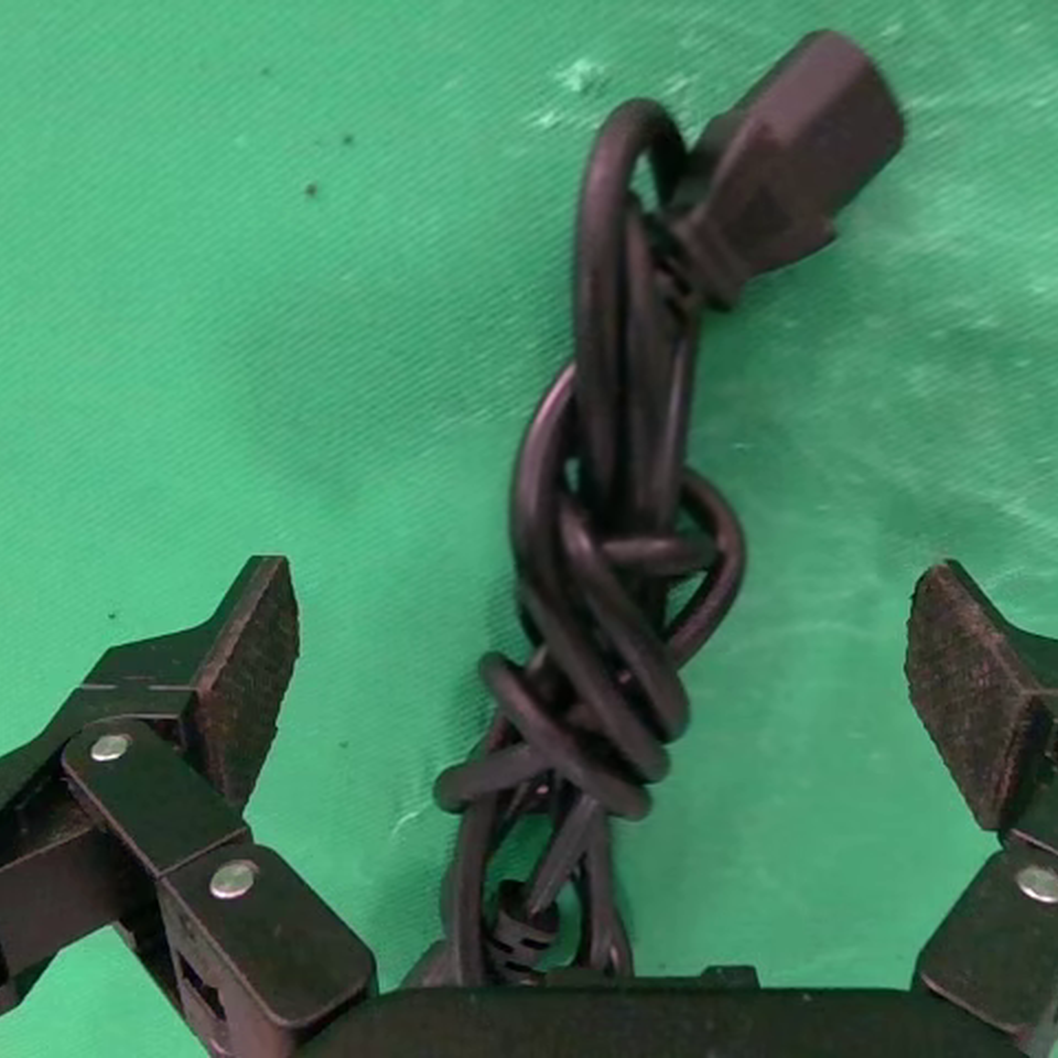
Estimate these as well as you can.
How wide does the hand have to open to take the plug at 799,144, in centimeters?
2.5 centimeters wide.
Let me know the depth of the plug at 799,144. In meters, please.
0.138 meters or so.
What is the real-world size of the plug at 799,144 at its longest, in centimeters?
around 3.9 centimeters
